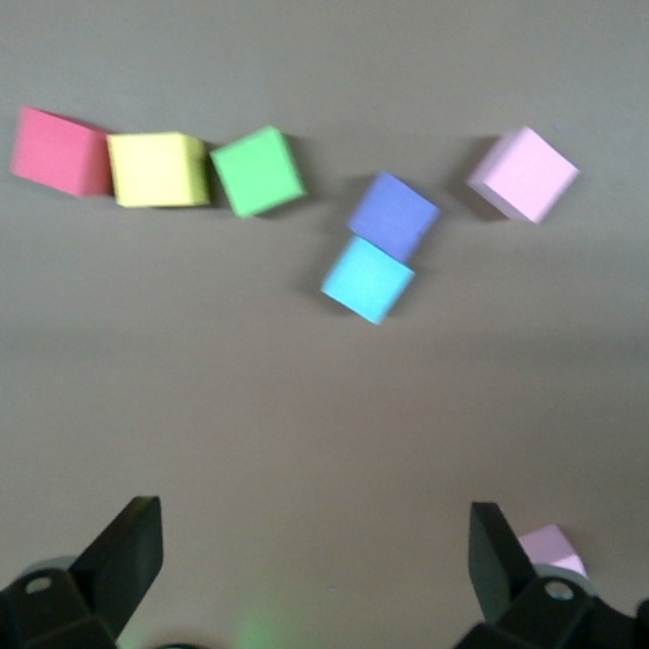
If a curtain were drawn across the photo starting from the left edge, would the pink block near 61,152 be hidden before the centre is?
=> yes
If you stood in front of the camera facing into its lens, which hand would be on the side of the pink block near 61,152: left or right?
=> right
From the camera's view, which side of the sky-blue block near 367,280 should you push, right or left, to slide it away from the green block near 256,168?
=> left
